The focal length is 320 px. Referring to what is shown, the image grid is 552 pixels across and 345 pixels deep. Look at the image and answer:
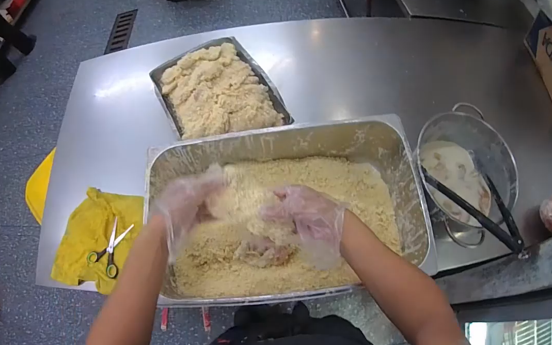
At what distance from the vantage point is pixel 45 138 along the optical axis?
6.043 feet

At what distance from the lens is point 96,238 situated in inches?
26.67

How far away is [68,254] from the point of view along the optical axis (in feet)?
2.184

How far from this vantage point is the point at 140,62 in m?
0.981

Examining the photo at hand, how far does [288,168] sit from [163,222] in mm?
355

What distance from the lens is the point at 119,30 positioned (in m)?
2.150

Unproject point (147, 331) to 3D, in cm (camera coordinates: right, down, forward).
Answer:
(-16.5, 21.6, 36.3)

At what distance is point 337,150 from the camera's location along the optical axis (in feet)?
2.304

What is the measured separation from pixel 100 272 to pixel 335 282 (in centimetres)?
53.1

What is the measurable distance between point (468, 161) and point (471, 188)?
7.3 cm

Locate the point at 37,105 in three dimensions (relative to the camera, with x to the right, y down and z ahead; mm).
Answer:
(-1808, -539, 1909)

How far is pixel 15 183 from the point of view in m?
1.687

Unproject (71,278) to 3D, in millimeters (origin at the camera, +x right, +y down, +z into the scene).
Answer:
(-498, 270, 642)

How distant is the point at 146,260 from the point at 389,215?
0.506m

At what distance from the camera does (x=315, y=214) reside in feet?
1.491

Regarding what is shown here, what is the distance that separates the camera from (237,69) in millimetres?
782
